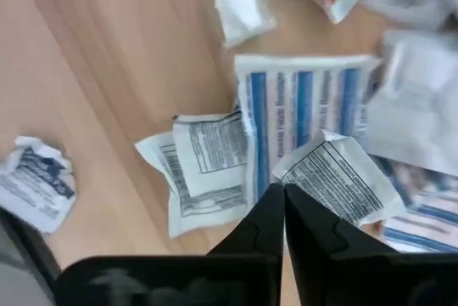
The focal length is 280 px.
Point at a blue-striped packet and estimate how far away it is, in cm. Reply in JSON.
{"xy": [303, 93], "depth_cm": 11.4}
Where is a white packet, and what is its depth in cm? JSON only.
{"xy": [33, 178], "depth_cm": 14.9}
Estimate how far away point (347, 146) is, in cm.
11.8
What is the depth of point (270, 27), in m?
0.114
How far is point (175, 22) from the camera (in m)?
0.123
